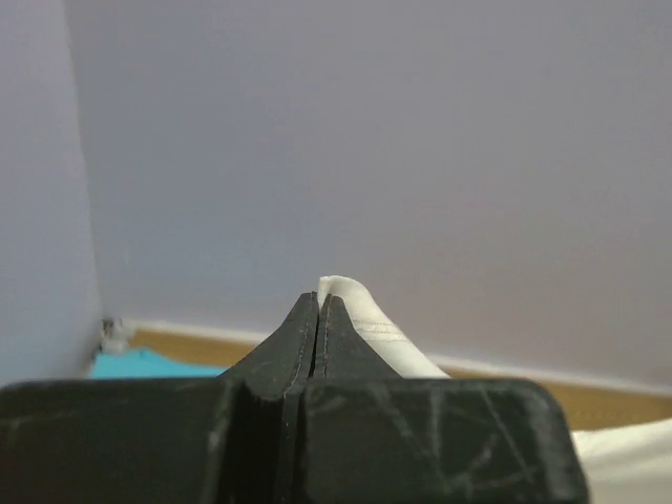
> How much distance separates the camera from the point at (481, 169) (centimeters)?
51.7 cm
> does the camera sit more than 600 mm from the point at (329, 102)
No
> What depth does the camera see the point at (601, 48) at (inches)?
17.7 in
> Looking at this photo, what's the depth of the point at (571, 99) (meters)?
0.476 m
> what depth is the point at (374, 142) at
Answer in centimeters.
49.5 cm
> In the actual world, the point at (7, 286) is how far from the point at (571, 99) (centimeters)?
62.9 cm
